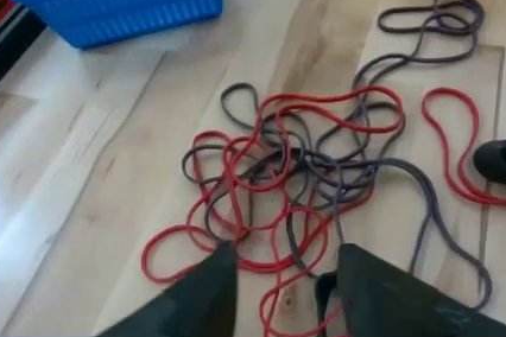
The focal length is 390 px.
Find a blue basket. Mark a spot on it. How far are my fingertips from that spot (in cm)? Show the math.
Where the fingertips would meet: pixel (289, 259), depth ≈ 11.0 cm
Blue basket: pixel (101, 10), depth ≈ 27.7 cm
Forward = object depth - fingertip depth = 27.7 - 11.0 = 16.7 cm
Right of the fingertips ≈ -12.1 cm
Down from the fingertips ≈ -15.1 cm
Straight-line distance = √(forward² + right² + down²) = √(16.7² + (-12.1)² + (-15.1)²) = 25.6 cm
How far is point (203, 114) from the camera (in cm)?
25.7
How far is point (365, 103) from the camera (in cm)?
24.0
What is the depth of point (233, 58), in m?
0.278
